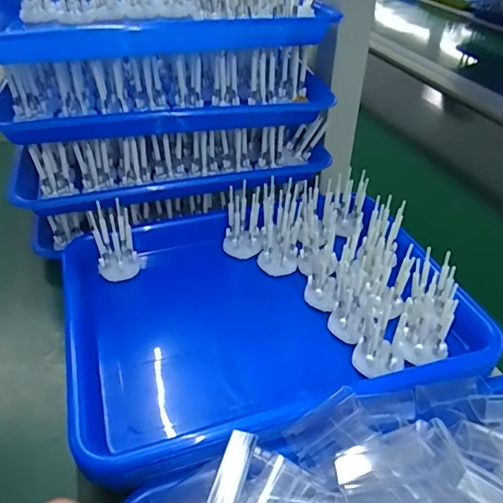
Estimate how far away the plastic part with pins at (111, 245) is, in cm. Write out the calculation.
Endpoints: (98, 201), (115, 282)
True size: about 7.9 cm
Apparent size = sqrt((115 - 98)^2 + (282 - 201)^2) = 83 px
Focal length: about 470 px
Depth = focal length * true size / apparent size = 470 * 7.9 / 83 = 44.7 cm
